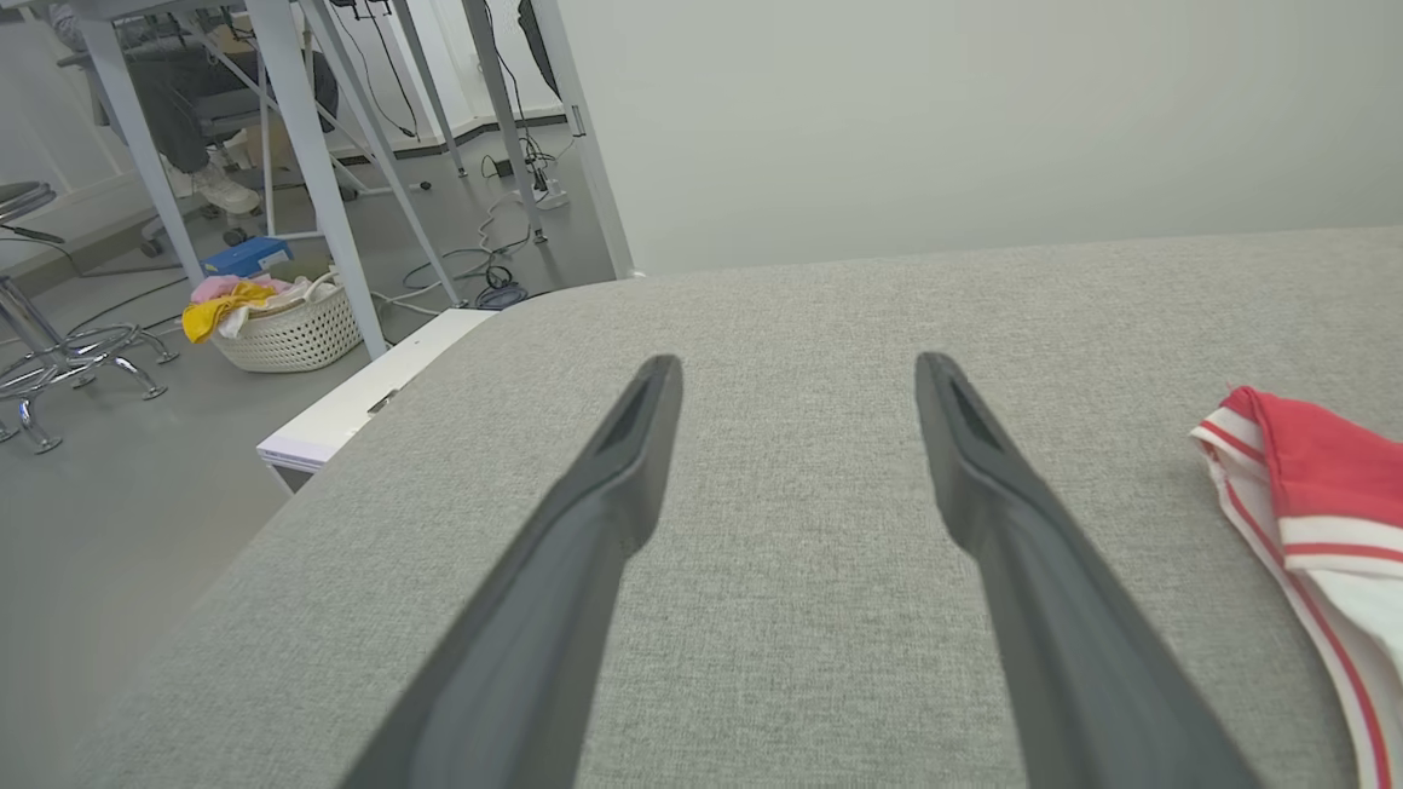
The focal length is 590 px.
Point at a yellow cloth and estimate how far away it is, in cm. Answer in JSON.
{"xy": [201, 315], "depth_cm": 112.1}
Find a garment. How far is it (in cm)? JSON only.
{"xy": [1395, 530], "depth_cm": 17.7}
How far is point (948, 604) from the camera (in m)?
0.21
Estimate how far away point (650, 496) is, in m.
0.08
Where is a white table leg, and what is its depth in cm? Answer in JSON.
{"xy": [131, 127], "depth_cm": 121.6}
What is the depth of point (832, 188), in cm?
68.1
